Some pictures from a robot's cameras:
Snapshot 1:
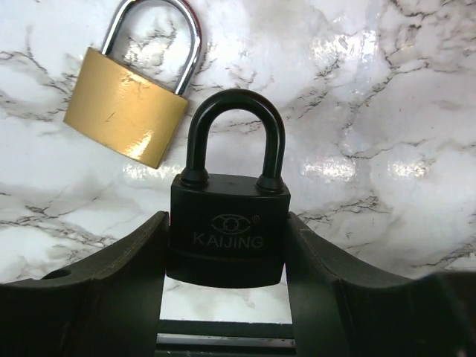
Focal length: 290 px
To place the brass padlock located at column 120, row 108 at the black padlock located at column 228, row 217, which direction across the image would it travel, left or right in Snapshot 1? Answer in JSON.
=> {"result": "right"}
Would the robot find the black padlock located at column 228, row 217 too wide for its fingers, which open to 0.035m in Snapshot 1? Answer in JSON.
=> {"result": true}
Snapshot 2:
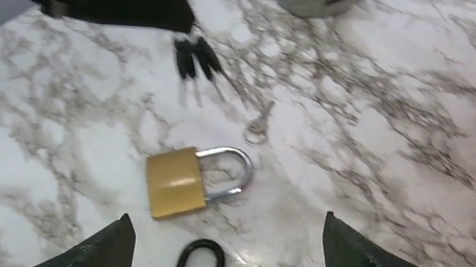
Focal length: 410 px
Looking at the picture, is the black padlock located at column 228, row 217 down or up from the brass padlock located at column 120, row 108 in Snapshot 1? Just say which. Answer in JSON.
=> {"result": "down"}
